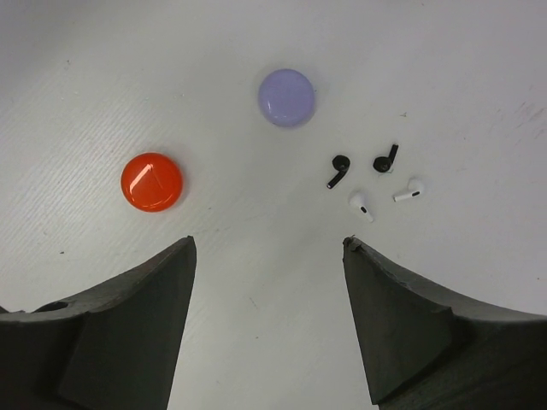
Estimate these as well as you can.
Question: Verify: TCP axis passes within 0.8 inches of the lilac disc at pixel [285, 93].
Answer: No

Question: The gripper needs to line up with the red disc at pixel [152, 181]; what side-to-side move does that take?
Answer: 3.8 inches left

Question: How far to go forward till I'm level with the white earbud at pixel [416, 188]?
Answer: 5.3 inches

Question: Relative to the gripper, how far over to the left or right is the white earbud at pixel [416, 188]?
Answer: 5.6 inches right

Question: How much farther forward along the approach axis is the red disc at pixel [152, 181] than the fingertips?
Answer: 4.1 inches

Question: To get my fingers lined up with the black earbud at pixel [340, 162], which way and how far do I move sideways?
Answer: 2.5 inches right

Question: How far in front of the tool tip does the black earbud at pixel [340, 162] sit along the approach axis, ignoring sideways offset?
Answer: 5.7 inches

